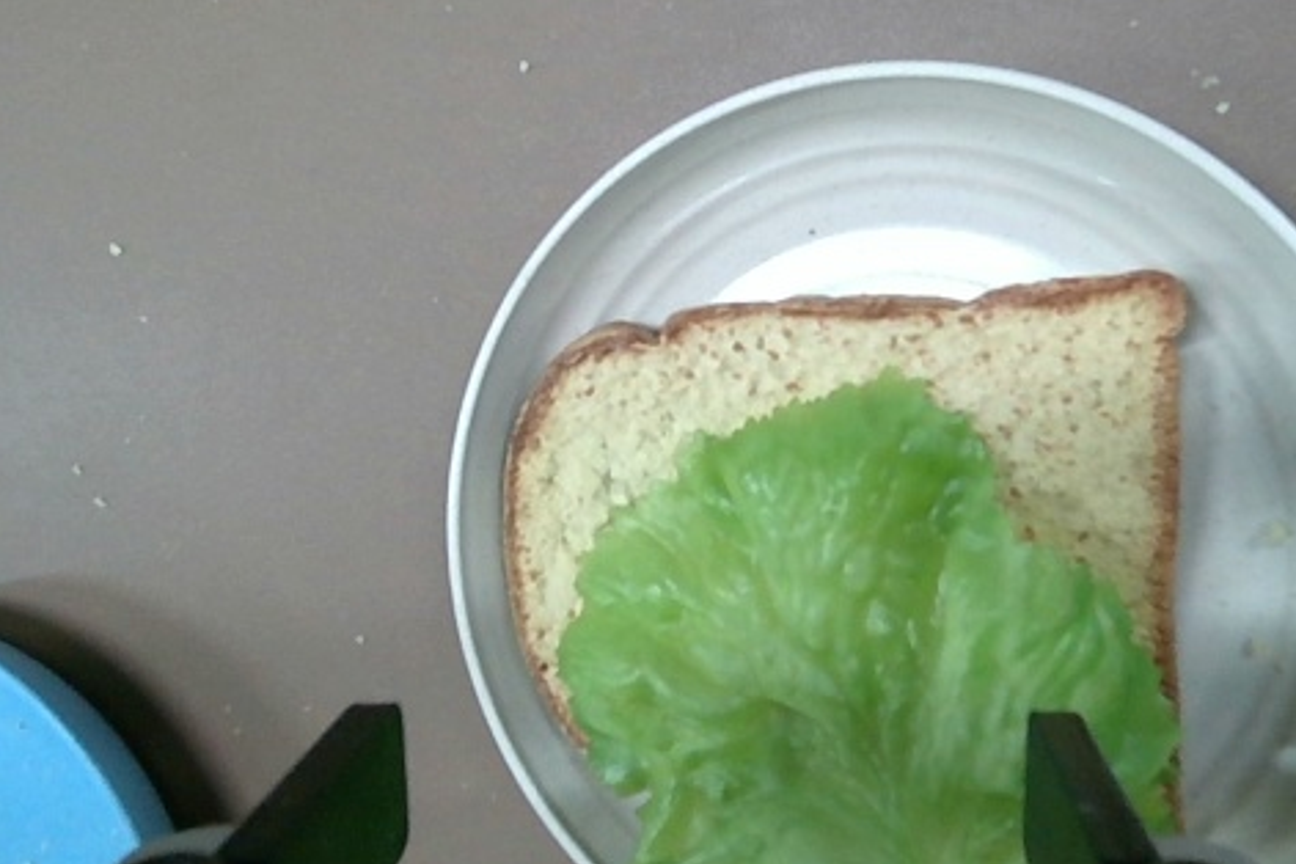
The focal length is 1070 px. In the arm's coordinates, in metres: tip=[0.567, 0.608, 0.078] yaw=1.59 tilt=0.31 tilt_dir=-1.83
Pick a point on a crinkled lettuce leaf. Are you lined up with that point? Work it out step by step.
Crinkled lettuce leaf: at (846, 716)
Spot straight below the gripper: (747, 713)
Error right in the image ≈ 0.016 m
Error up in the image ≈ 0.001 m
Image right, in the arm's axes = (cos(yaw), sin(yaw)) = (cos(1.59), sin(1.59)) = (-0.019, 1.000)
Image up, in the arm's axes = (-sin(yaw), cos(yaw)) = (-1.000, -0.019)
Move = error right × image right + error up × image up = 0.016 × (-0.019, 1.000) + 0.001 × (-1.000, -0.019) = (-0.001, 0.016) m
Goal = tip + move = (0.567, 0.608) + (-0.001, 0.016) = (0.566, 0.624) m
Length of the move = √((-0.001)² + 0.016²) = 0.016 m
Lined up (within 0.02 m)? 0.016 < 0.02, so yes
